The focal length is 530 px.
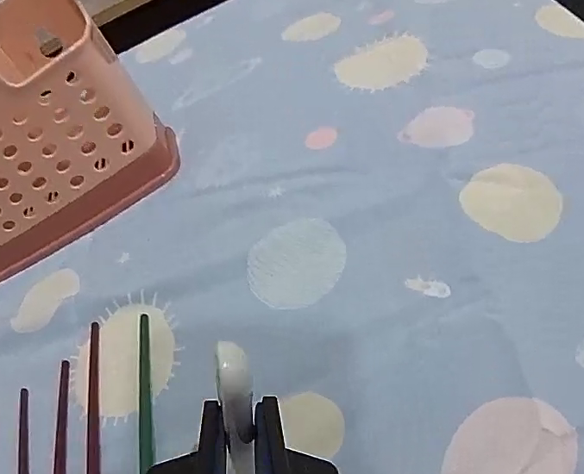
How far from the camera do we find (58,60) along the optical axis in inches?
10.11

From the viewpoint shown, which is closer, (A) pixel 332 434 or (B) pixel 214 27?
(A) pixel 332 434

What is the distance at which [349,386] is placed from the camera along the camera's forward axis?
0.656 feet

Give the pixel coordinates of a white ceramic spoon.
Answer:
(234, 371)

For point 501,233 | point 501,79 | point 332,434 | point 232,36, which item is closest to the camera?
point 332,434

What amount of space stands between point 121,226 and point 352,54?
0.623ft

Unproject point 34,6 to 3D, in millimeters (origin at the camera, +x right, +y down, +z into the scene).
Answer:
(-154, -147, 281)

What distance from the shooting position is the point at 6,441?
24.0 centimetres

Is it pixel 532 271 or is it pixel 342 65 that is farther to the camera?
pixel 342 65

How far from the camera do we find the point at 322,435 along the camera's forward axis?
0.627 feet

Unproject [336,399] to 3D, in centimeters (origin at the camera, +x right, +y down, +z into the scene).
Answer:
(1.8, 6.2, 19.8)

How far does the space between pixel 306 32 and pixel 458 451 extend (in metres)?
0.323

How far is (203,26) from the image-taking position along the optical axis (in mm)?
472

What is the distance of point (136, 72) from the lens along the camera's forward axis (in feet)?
1.498

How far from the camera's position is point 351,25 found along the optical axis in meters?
0.378

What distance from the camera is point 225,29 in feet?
1.467

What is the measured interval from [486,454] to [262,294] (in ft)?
0.401

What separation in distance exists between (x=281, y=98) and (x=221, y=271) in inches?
5.41
